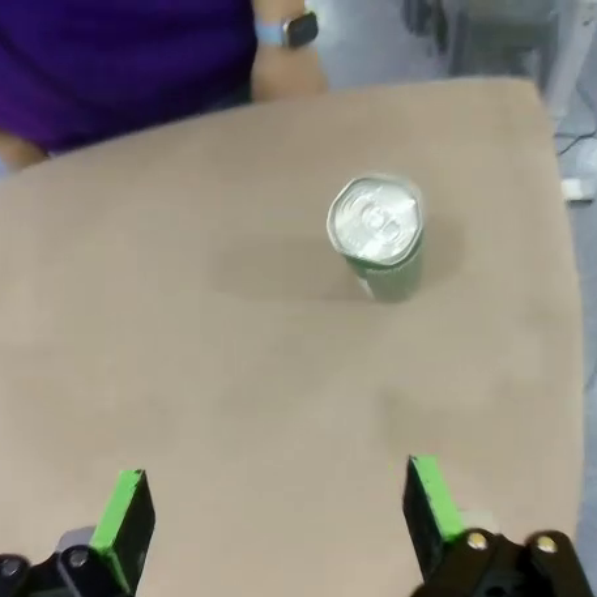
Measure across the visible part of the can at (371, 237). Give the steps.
Physical size ≈ 4.7 cm
Edge pixels: (329, 237), (422, 237)
Apparent size = 422 - 329 = 93 px
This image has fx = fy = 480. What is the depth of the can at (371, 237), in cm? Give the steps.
Distance from the camera = focal length * physical size / apparent size = 480 * 4.7 / 93 = 24.3 cm
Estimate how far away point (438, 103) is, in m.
0.322
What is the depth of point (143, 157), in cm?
42.2
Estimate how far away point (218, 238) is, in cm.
38.4
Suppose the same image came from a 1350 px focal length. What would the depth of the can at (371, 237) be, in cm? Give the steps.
Distance from the camera = focal length * physical size / apparent size = 1350 * 4.7 / 93 = 68.2 cm
